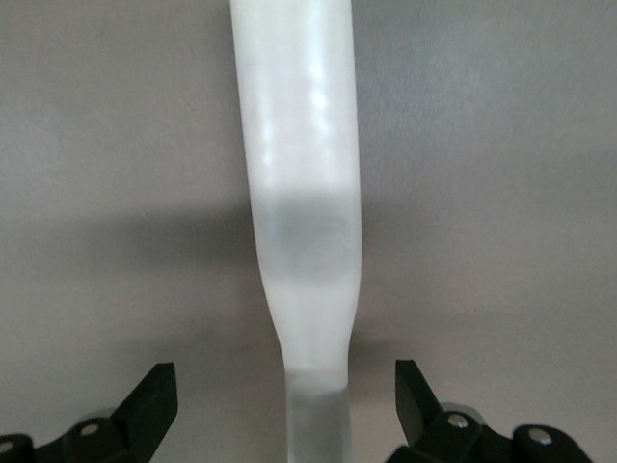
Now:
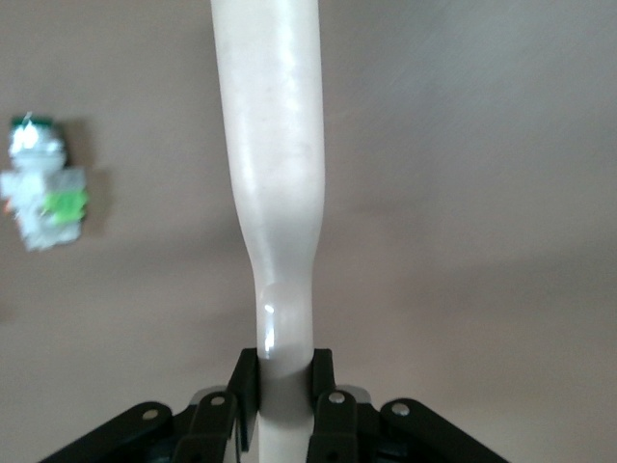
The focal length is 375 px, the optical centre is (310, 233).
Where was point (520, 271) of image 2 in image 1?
[56, 415]
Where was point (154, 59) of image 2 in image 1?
out of view
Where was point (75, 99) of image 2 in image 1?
out of view
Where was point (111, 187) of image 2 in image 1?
out of view
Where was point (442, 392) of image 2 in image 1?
out of view
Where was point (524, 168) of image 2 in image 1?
[46, 306]
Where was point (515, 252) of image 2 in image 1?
[48, 394]
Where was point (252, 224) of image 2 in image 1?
moved
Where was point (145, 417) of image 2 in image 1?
on the gripper
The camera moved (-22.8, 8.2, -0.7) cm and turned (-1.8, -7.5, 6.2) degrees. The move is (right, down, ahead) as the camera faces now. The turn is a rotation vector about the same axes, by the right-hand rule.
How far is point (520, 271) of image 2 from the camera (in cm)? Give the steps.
Same point in image 1: (56, 415)
Lens distortion: small
With the camera's turn undone = (56, 415) rotated by (1.8, 7.5, -6.2) degrees = (143, 410)
Disparity in x = 143 - 520 = -377 px
Pixels from centre = 143 - 310 = -167 px
Depth = (focal length × move right - pixels from centre × move ahead) / disparity = (375 × (-22.8) - (-167) × (-0.7)) / (-377) = (-8550 - 116.9) / (-377) = -8666.9 / (-377) = 23.0 cm
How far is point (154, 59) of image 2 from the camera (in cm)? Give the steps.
Same point in image 1: out of view, so can't triangulate
Depth ≈ 22.3 cm
